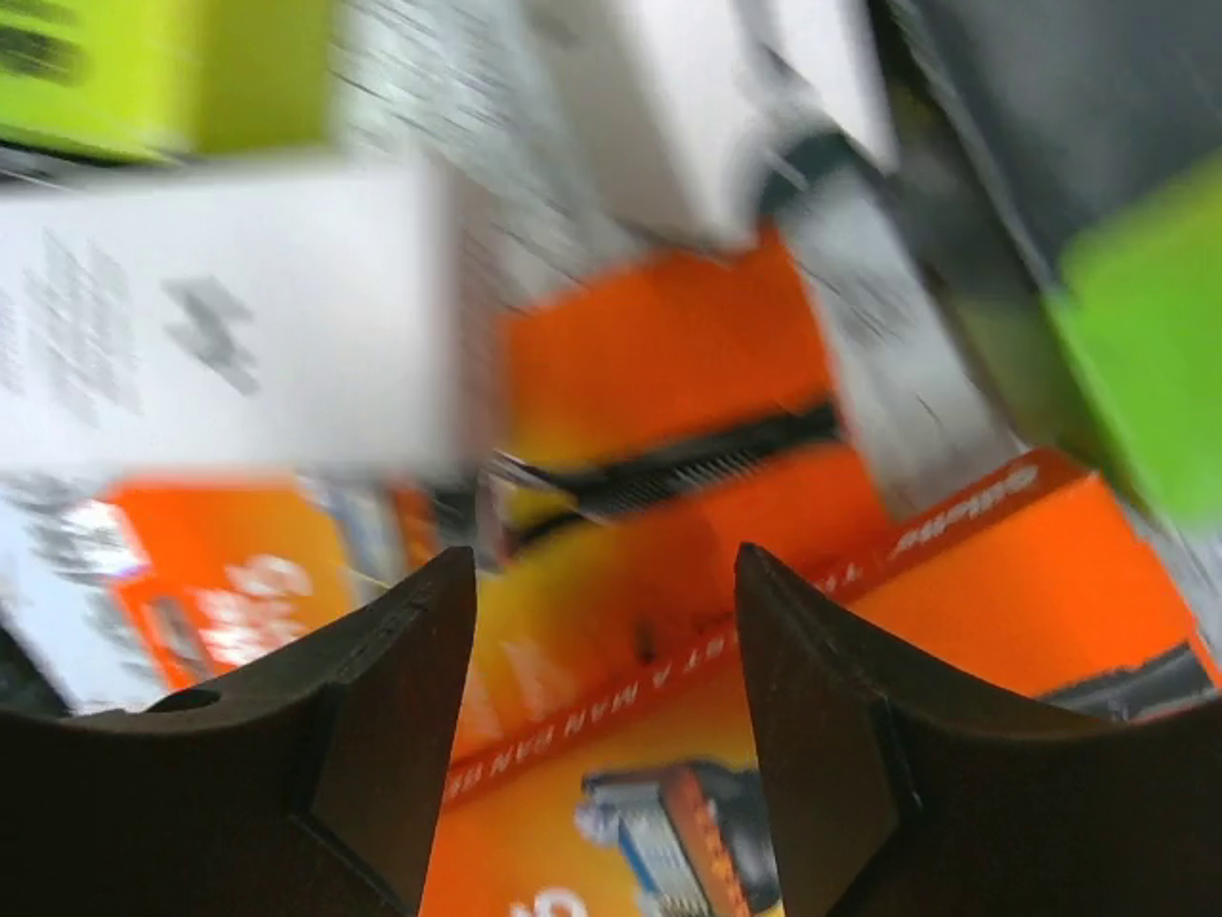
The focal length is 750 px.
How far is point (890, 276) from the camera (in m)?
0.167
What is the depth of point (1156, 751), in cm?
3.9
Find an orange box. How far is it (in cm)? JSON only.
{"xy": [1028, 583], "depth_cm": 12.9}
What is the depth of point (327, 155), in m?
0.177
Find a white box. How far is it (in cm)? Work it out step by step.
Location: (277, 314)
Opposite edges: (248, 163), (248, 472)
Size in the image = 472 − 163 = 309 px
Actual size ≈ 5.7 cm
Depth = focal length × actual size ÷ size in the image = 750 × 5.7 ÷ 309 = 13.8 cm
